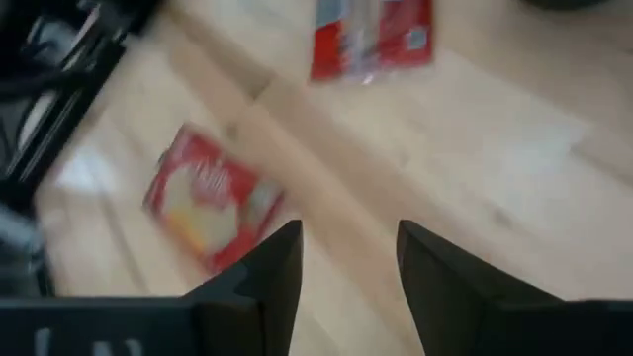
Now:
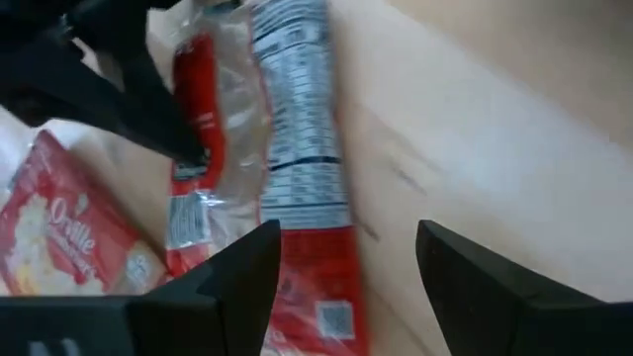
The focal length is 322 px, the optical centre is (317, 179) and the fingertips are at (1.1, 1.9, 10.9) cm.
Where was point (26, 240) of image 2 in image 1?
[175, 192]
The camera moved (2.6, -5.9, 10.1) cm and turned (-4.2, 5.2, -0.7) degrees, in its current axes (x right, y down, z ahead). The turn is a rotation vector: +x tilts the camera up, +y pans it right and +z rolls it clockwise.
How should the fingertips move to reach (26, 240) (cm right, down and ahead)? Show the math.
Match in image 1: (175, 192)
Lens distortion: small
Corrected for the turn = (175, 192) rotated by (4.2, -5.2, 0.7) degrees = (139, 166)
Disparity in x = 139 − 26 = 113 px
Pixels from centre = 139 − 317 = -178 px
Depth = (focal length × move right − pixels from centre × move ahead) / disparity = (322 × 2.6 − (-178) × 10.1) / 113 = (837.2 − (-1797.8)) / 113 = 2635 / 113 = 23.3 cm
Right of the camera ≈ -21.4 cm
Down from the camera ≈ 4.5 cm
From the fingertips = (right, down, depth) − fingertips = (-21.4, 4.5, 23.3) − (1.1, 1.9, 10.9) = (-22.5, 2.6, 12.4) cm
Would the fingertips close on that exact spot? no
